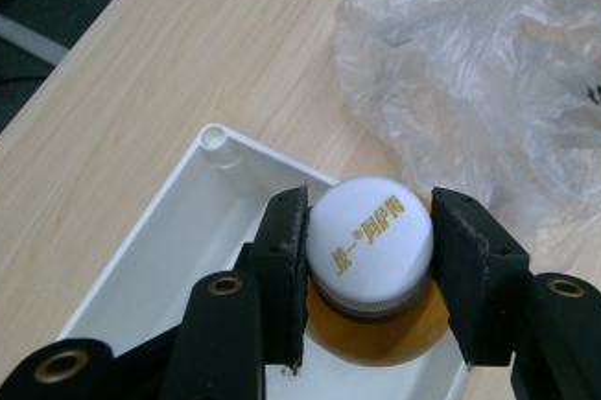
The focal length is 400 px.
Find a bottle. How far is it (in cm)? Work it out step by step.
Location: (377, 310)
Edges: (374, 177), (378, 363)
Apparent size = √((378 − 374)² + (363 − 177)²) = 186 px
Physical size ≈ 4.6 cm
Depth = focal length × physical size ÷ apparent size = 400 × 4.6 ÷ 186 = 9.9 cm
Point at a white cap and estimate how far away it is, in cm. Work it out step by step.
Location: (369, 242)
Edges: (369, 177), (369, 314)
Apparent size = 314 − 177 = 137 px
Physical size ≈ 3.2 cm
Depth = focal length × physical size ÷ apparent size = 400 × 3.2 ÷ 137 = 9.3 cm
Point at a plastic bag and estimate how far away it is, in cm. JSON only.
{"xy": [520, 76], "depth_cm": 24.7}
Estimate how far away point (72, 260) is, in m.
0.324
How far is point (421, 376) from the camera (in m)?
0.266
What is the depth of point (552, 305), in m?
0.064
